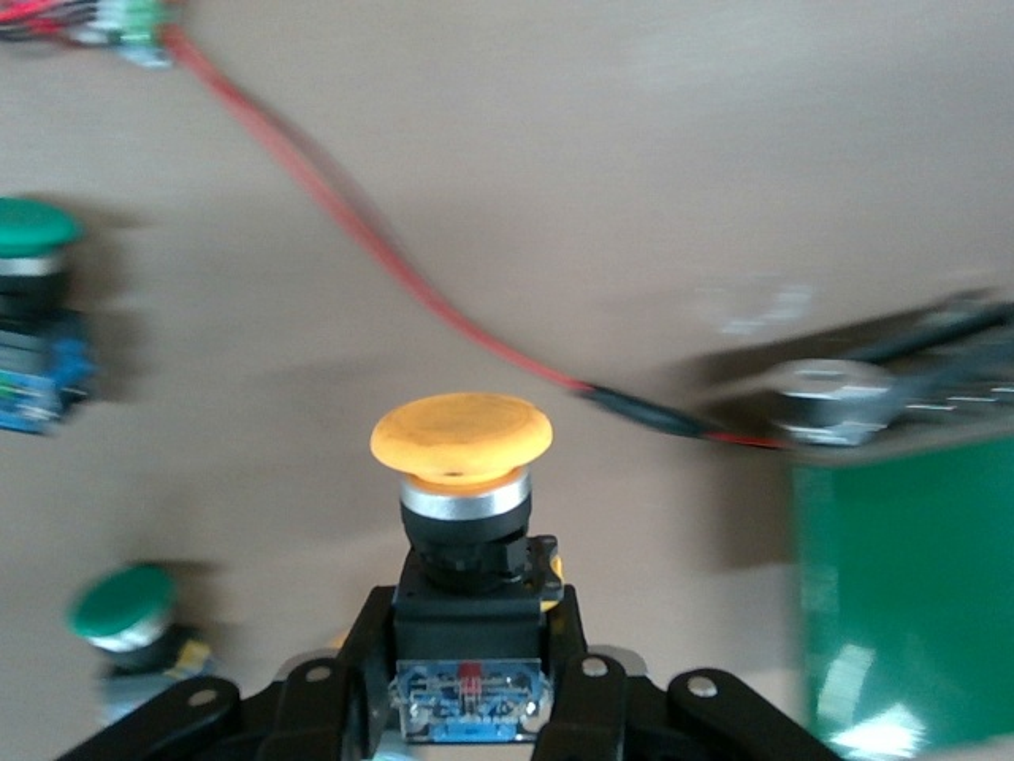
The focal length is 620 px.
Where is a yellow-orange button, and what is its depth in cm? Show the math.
Pixel: (449, 439)
Endpoints: (371, 439), (550, 439)
Size in pixels = 550 - 371 = 179 px
Actual size: about 3.9 cm
Distance from the camera = focal length * actual size / size in pixels = 620 * 3.9 / 179 = 13.5 cm
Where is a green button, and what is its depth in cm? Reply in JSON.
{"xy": [34, 225], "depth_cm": 20.4}
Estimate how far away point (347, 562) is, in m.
0.285
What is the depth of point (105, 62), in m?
0.203
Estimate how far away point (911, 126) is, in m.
0.225
